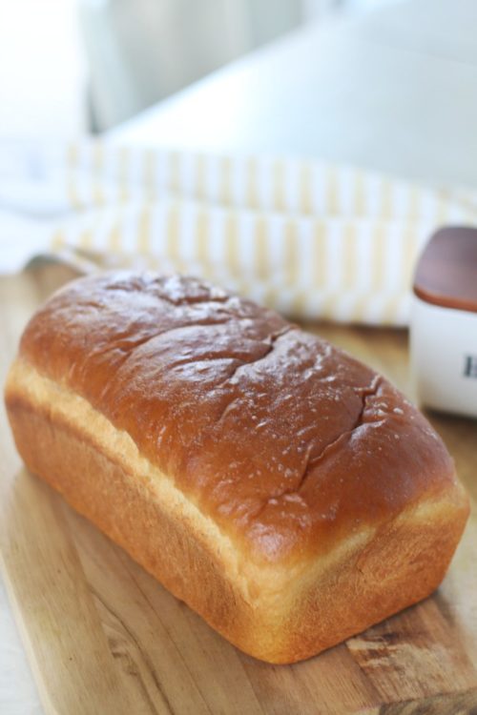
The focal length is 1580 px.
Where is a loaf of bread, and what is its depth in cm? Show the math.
Position in the image: (235, 459)
Edge pixels: (29, 326), (433, 585)
Size in the image = sqrt((433 - 29)**2 + (585 - 326)**2) = 480 px
Actual size ~ 20.0 cm
Distance from the camera = focal length * actual size / size in the image = 1580 * 20.0 / 480 = 65.8 cm
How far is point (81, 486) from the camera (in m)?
0.72
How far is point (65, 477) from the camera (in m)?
0.73
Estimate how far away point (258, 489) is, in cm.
62.1
